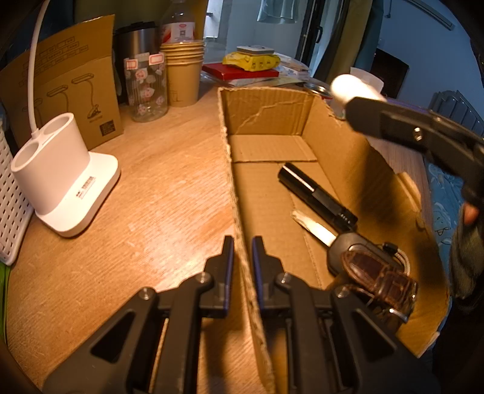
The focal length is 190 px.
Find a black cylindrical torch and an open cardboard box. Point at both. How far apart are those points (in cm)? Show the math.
Black cylindrical torch: at (315, 194), depth ≈ 15.7 cm
Open cardboard box: at (266, 109), depth ≈ 20.8 cm
Gap across the image ≈ 10.9 cm
Depth gap = 20.8 - 15.7 = 5.1 cm
Distance = sqrt(gap across the image^2 + depth gap^2) = sqrt(10.9^2 + 5.1^2) = 12.0 cm
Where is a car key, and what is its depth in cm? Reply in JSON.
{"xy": [348, 245], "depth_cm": 11.6}
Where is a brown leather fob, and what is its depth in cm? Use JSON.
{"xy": [381, 279], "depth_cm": 6.0}
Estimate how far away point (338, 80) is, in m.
0.077
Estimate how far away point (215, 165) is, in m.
0.194
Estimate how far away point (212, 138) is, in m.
0.227
